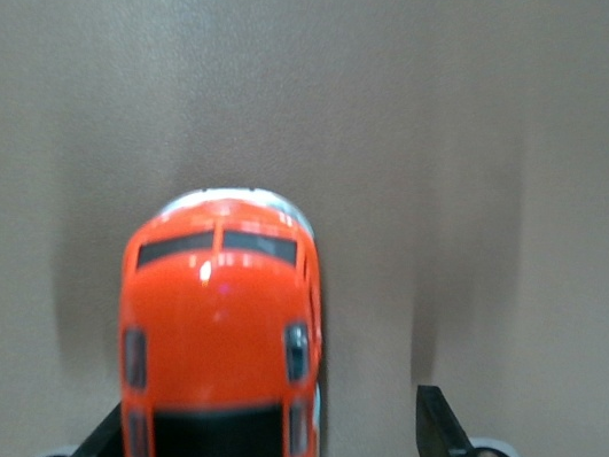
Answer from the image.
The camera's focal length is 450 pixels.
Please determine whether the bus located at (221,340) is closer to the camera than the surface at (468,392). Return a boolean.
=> true
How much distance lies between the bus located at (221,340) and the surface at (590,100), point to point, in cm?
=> 14.3
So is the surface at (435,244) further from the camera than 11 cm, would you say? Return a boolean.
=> true
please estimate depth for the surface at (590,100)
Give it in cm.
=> 14.8
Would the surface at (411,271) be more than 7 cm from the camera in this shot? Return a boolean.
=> true
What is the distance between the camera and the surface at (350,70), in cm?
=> 14.1
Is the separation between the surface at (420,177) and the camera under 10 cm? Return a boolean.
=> false
